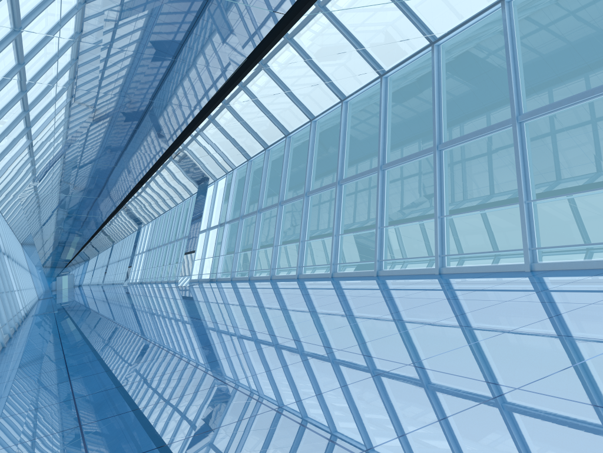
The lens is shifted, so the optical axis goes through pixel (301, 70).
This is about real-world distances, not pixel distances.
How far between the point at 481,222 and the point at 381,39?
42.5 m

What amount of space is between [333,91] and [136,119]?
464cm

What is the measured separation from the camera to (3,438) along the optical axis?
11.0ft

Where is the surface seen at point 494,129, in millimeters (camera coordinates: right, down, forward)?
(3309, 1004, 8555)

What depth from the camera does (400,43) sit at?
31.7ft

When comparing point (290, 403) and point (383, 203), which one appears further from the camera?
point (383, 203)

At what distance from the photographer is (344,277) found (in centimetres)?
1146

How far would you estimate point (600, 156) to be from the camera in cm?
5219

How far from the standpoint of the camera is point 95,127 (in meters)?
10.6

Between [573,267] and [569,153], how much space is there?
170 feet

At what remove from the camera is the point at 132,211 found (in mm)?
25204

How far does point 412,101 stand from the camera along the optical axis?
4842 centimetres

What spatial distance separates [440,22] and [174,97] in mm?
5013

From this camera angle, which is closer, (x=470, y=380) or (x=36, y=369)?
(x=470, y=380)

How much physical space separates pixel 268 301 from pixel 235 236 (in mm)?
29362

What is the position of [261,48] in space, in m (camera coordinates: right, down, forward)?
(-0.59, -0.33, 7.43)

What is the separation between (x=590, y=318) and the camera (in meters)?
3.84

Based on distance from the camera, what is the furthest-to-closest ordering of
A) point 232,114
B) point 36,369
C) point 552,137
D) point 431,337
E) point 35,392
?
point 552,137 > point 232,114 > point 36,369 > point 35,392 > point 431,337

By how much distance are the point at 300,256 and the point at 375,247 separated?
3.99m

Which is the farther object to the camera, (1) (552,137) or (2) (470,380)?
(1) (552,137)

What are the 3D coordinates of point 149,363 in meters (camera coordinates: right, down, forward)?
(-1.56, 2.99, 5.10)

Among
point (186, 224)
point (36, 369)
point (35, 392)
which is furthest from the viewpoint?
point (186, 224)

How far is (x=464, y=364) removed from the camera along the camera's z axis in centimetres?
323
